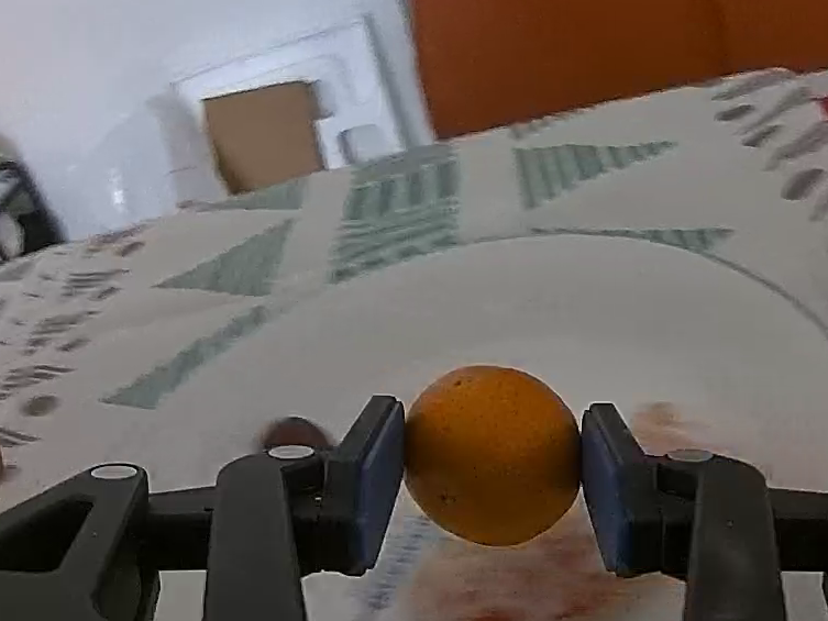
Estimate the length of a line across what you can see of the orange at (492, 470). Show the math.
Actual size ≈ 3.0 cm
Opposite edges: (492, 366), (492, 545)
Size in the image = 545 - 366 = 179 px
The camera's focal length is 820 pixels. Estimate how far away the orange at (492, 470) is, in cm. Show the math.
Depth = focal length × actual size / size in the image = 820 × 3.0 / 179 = 13.7 cm
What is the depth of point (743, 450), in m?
0.185
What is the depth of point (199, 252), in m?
0.409
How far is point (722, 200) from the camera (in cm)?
31.6
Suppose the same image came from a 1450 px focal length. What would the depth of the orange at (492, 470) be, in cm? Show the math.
Depth = focal length × actual size / size in the image = 1450 × 3.0 / 179 = 24.3 cm
